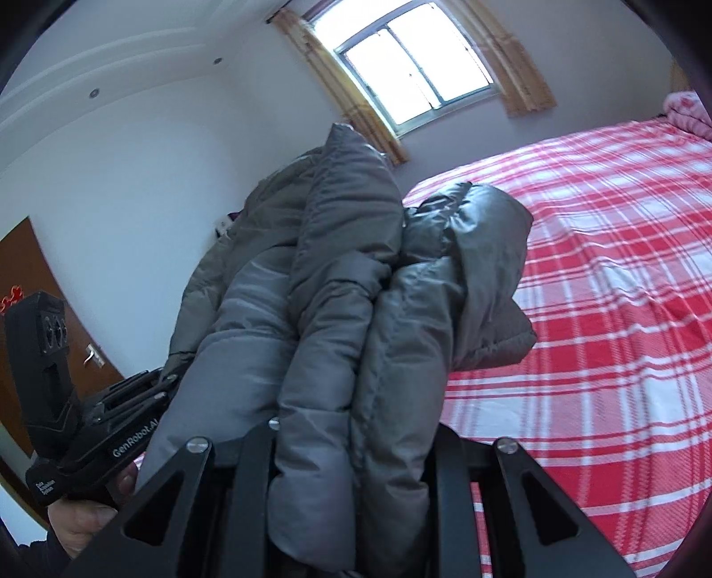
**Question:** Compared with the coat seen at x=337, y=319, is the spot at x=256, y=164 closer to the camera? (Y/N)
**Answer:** N

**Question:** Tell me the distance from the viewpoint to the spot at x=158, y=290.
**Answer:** roughly 5.1 feet

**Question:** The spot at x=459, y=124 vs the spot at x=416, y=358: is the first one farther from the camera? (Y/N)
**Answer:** Y

